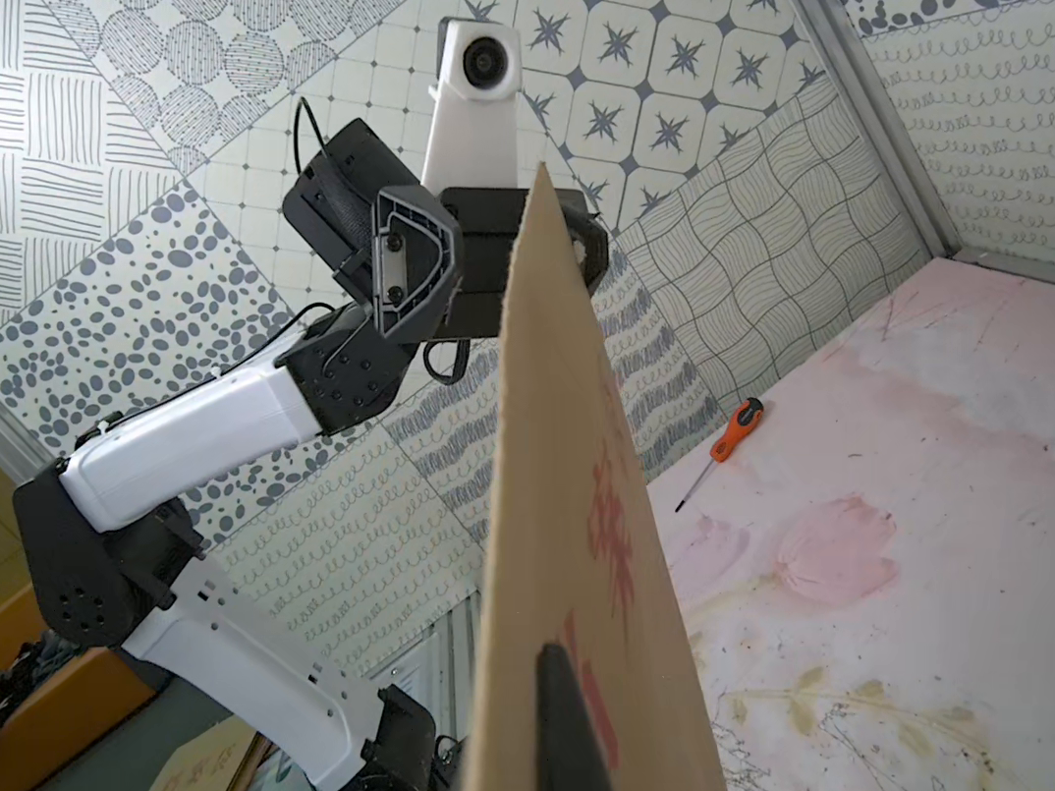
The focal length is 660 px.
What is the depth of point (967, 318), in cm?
69.2
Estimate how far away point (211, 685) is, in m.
0.473
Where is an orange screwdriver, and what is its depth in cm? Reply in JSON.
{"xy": [748, 416], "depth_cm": 77.2}
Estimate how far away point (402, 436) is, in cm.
81.2
